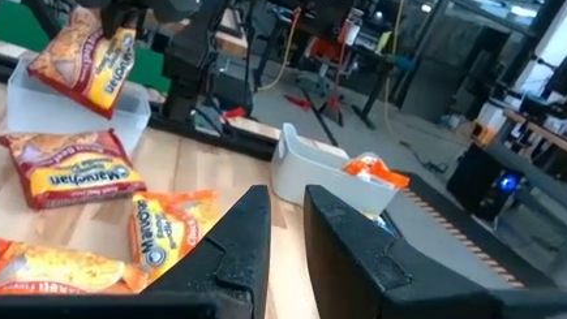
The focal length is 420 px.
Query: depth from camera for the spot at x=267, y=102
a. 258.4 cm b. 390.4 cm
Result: b
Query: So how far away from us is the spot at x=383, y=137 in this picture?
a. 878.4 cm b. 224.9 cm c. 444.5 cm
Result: c
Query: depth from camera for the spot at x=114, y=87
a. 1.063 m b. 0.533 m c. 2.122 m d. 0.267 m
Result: b
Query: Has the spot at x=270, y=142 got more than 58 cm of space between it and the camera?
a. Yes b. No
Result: a
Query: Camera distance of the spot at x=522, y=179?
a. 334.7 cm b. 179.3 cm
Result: a
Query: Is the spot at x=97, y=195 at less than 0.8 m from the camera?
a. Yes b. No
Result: a
